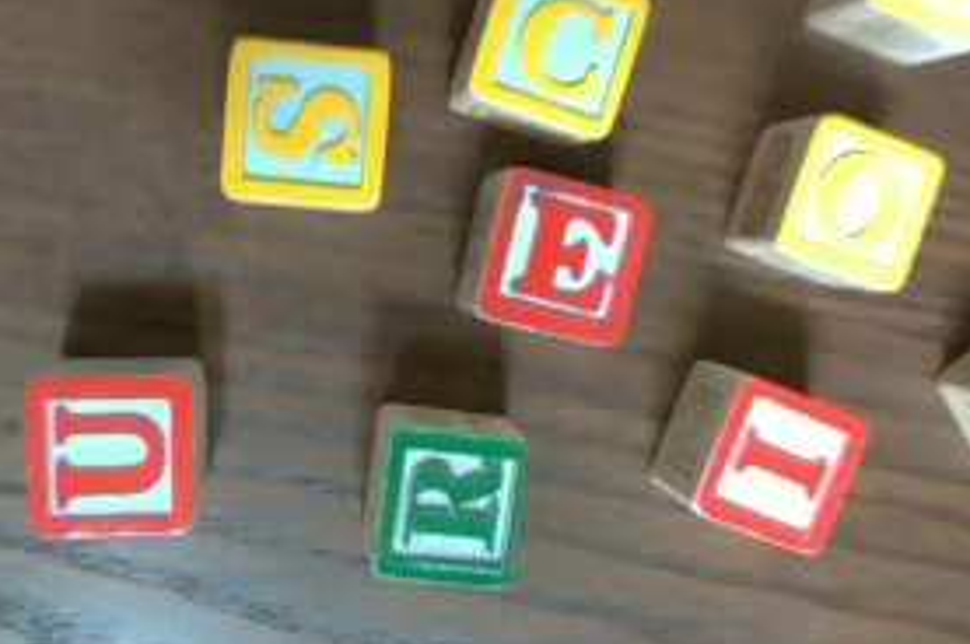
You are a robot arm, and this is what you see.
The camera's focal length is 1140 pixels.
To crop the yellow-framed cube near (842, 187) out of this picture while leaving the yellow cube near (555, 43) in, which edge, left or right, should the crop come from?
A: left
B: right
B

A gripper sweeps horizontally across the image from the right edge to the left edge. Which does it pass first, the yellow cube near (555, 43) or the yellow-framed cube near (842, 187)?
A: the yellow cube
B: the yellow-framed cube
B

